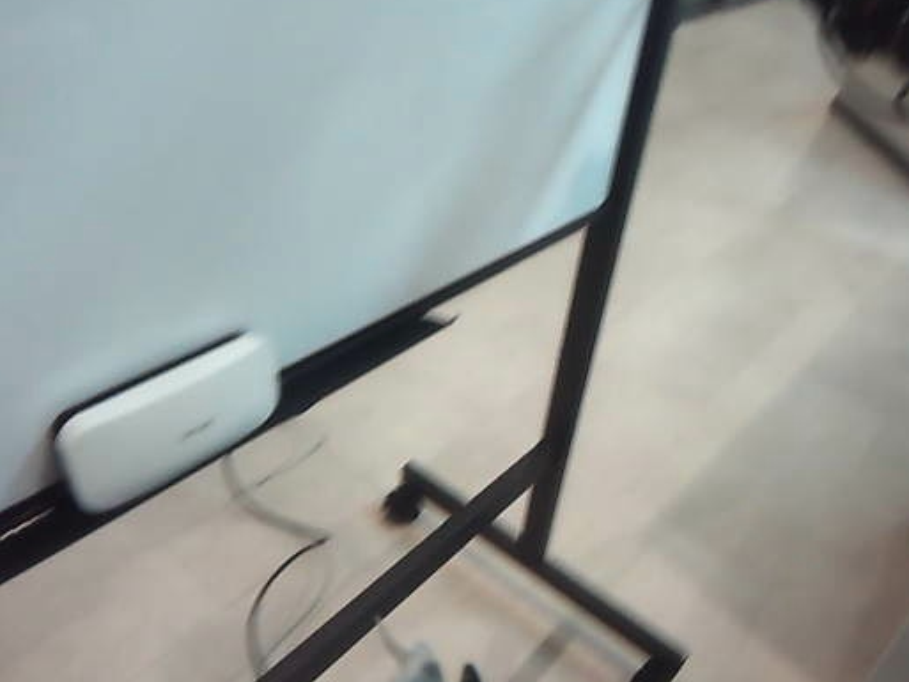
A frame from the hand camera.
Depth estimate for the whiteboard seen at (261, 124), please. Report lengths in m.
It's roughly 0.447 m from the lens.
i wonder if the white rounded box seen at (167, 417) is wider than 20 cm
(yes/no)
No.
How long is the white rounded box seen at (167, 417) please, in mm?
135 mm end to end.
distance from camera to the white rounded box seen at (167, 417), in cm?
Roughly 45.1 cm from the viewpoint.
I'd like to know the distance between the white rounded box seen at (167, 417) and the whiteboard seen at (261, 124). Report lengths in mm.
It's about 171 mm.
